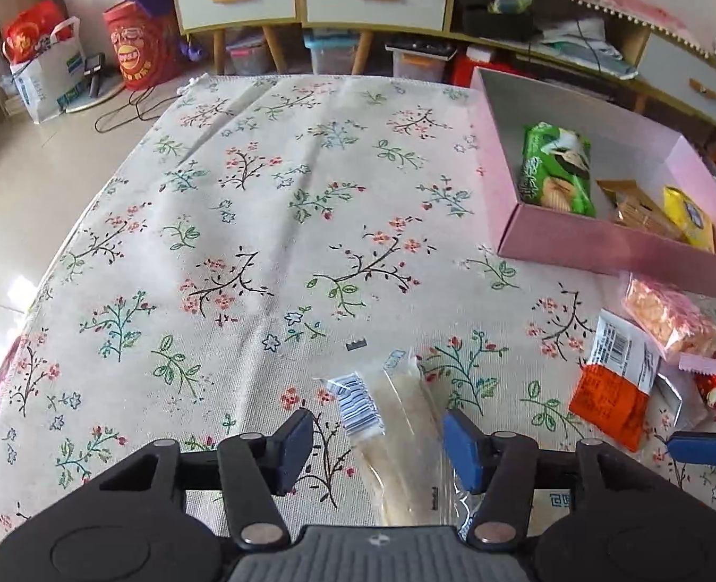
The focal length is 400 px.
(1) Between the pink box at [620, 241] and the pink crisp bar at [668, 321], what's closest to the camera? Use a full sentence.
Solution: Between the pink box at [620, 241] and the pink crisp bar at [668, 321], the lens is nearest to the pink crisp bar.
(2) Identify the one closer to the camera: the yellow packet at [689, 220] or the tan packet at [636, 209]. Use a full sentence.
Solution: Looking at the yellow packet at [689, 220] and the tan packet at [636, 209], what sits nearer the lens is the tan packet.
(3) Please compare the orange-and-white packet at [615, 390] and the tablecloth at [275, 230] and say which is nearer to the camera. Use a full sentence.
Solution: In the depth comparison of the orange-and-white packet at [615, 390] and the tablecloth at [275, 230], the closer one is the orange-and-white packet.
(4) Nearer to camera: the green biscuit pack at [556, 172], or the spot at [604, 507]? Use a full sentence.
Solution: In the comparison between the green biscuit pack at [556, 172] and the spot at [604, 507], the closer to the camera is the spot at [604, 507].
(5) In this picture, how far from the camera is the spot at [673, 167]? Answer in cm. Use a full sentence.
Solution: The camera sees the spot at [673, 167] at a depth of 31.2 cm.
